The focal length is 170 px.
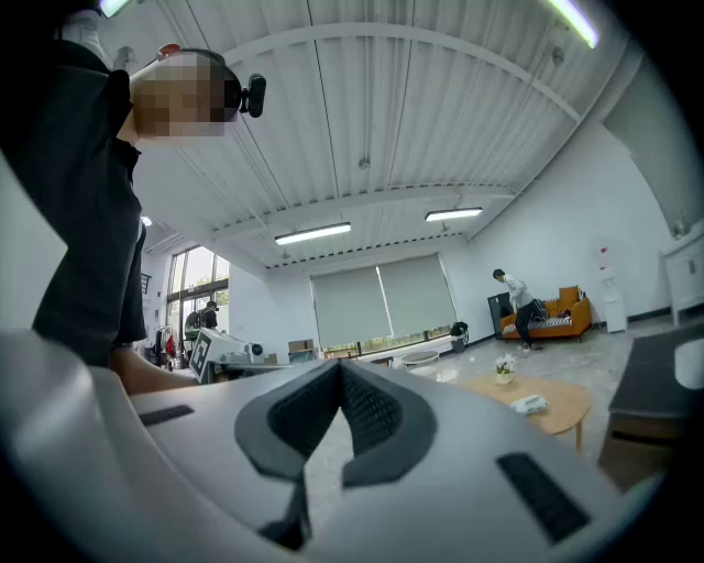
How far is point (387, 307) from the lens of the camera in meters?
3.909

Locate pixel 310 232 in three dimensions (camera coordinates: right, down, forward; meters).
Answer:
(-0.475, -0.685, 2.337)

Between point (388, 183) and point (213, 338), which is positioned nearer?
point (213, 338)

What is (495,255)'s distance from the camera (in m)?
3.116

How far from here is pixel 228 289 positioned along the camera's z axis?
4275mm

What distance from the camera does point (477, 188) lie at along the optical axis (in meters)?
2.151

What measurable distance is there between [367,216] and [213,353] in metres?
2.927

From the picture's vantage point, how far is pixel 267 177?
164.7 cm

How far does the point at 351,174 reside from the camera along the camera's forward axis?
185.0 cm

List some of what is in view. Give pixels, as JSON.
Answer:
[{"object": "orange sofa", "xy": [558, 316]}, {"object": "white pack", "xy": [528, 406]}]

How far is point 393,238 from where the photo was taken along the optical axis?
368.8cm

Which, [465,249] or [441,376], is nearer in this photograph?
[441,376]

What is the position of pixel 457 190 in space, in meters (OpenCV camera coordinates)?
(1.821, -1.422, 2.151)

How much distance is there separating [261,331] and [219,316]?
67.60 inches

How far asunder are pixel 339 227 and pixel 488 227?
3.714m

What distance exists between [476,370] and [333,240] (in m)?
3.517

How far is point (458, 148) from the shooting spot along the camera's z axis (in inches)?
59.84

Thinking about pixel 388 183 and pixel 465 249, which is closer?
pixel 388 183
